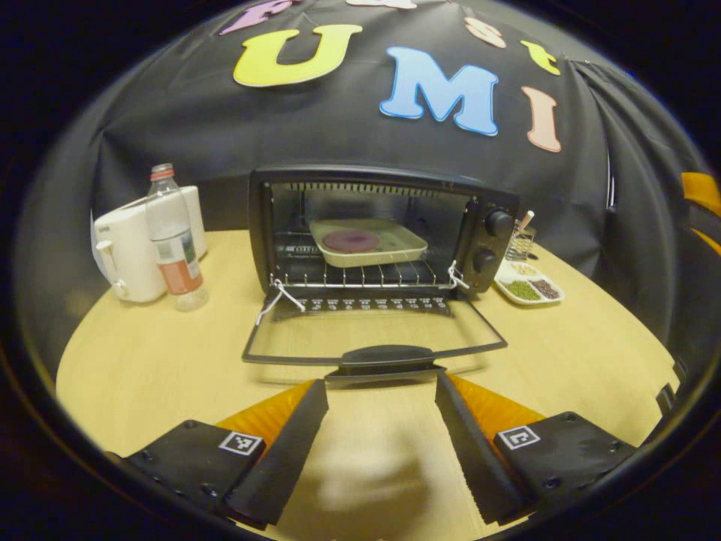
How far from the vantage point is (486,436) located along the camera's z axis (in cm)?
6.4

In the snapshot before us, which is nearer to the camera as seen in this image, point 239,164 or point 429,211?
point 429,211

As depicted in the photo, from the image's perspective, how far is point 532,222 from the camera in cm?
64.7

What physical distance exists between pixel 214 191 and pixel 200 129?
0.214 meters

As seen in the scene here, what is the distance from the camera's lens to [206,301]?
0.325 m

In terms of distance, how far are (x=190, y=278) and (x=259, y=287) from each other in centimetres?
12.0

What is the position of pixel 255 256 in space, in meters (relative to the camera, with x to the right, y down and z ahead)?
(-0.138, -0.021, 0.295)

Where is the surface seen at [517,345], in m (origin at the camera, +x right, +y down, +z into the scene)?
(0.222, 0.120, 0.272)

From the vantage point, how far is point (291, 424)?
0.281ft

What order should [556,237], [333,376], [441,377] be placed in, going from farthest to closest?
[556,237] > [333,376] > [441,377]

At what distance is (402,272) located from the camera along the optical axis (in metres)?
0.354

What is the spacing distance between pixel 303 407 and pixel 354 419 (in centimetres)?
11.3

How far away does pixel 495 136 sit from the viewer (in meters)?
0.521

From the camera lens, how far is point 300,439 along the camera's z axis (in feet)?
0.267

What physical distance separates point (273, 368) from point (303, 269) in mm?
171

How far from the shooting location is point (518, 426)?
0.064 m

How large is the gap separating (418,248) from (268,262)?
205 mm

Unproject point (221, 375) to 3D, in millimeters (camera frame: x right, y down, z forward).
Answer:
(-158, 132, 213)

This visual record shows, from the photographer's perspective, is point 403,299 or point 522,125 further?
point 522,125

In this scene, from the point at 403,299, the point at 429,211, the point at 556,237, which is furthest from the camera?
the point at 556,237

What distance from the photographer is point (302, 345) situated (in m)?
0.269

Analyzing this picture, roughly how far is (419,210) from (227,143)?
1.681 ft

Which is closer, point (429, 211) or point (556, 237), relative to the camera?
point (429, 211)
